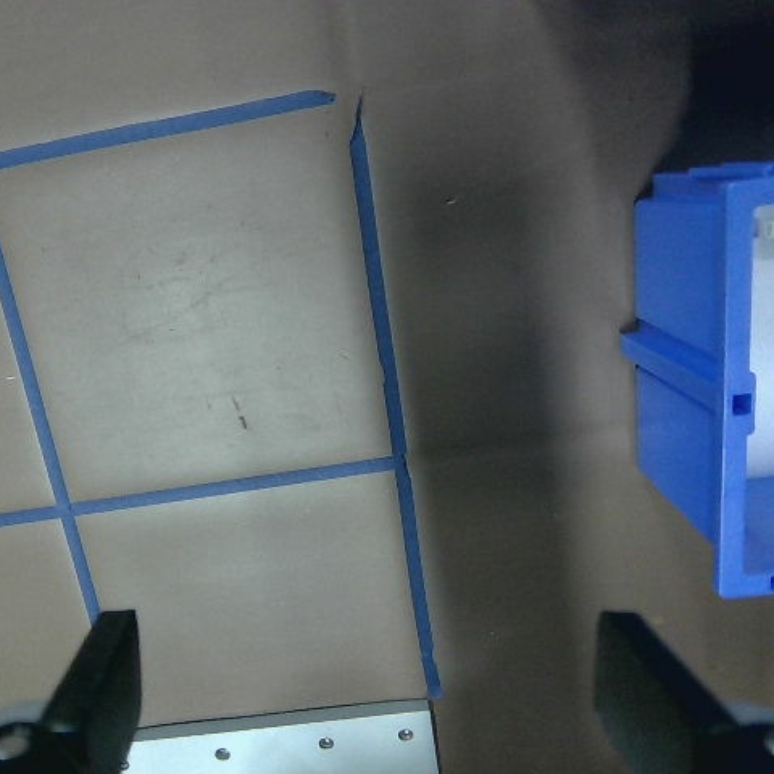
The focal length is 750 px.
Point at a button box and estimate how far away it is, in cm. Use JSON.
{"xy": [721, 405], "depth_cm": 34.7}
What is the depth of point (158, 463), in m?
0.521
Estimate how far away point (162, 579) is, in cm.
54.7
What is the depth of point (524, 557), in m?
0.523
